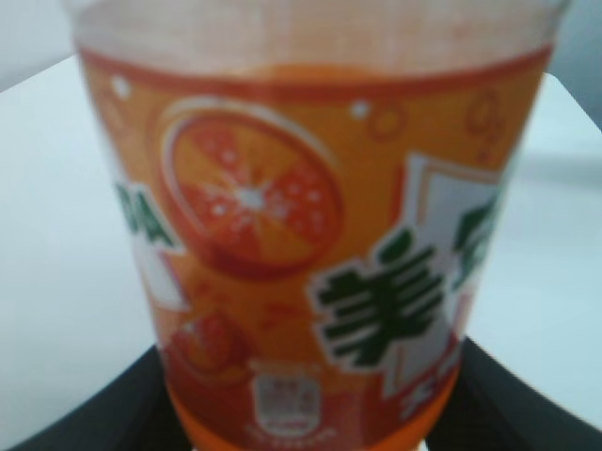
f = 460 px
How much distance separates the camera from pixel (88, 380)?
I'd estimate 19.3 centimetres.
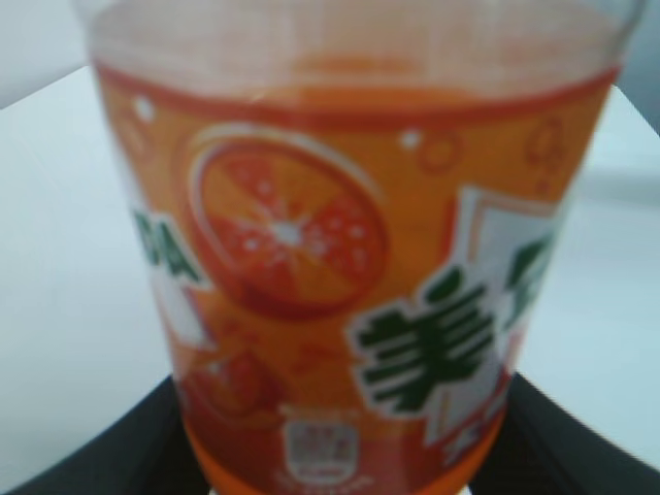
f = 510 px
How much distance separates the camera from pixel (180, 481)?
I'd estimate 8.8 centimetres.
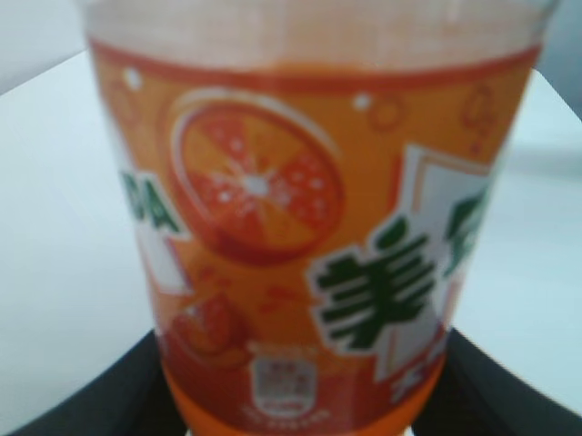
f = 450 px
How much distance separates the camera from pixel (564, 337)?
I'd estimate 21.5 centimetres.
